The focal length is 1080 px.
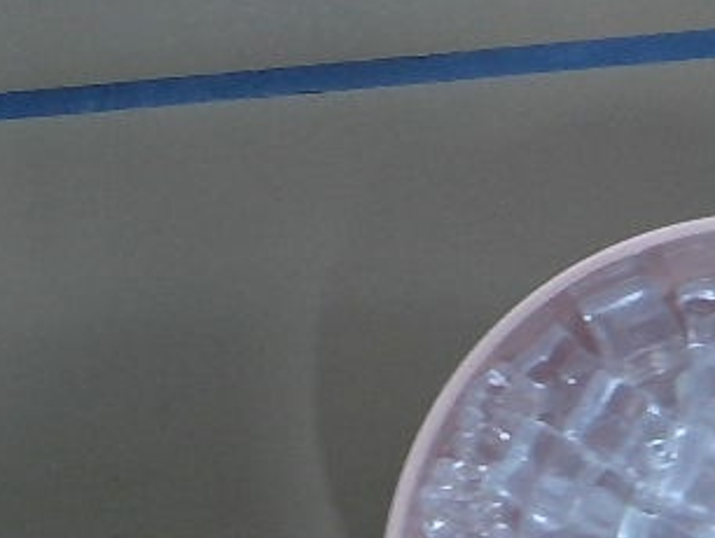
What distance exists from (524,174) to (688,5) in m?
0.082

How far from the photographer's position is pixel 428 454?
0.961 ft

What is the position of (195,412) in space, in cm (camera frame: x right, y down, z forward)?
(-5.6, 5.0, 37.6)

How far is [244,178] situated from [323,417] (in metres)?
0.087

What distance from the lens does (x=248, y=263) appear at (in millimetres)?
378

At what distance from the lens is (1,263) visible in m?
0.373

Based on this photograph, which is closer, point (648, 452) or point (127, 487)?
point (648, 452)

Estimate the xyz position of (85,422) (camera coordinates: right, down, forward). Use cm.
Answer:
(-9.5, 5.4, 37.4)

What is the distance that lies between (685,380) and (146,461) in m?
0.177

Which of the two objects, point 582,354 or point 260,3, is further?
point 260,3

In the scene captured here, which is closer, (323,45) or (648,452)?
(648,452)

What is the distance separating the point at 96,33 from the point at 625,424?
218 mm

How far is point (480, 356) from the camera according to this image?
0.285 meters

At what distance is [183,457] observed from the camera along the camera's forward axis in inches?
14.78

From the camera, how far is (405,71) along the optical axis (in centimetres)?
38.3

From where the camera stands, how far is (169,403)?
1.232ft

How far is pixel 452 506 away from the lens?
1.077ft

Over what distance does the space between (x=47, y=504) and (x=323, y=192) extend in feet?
0.476

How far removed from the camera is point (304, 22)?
38.2 centimetres

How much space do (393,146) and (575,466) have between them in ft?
0.408

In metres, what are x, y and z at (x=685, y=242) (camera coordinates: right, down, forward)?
(0.085, -0.007, 0.296)
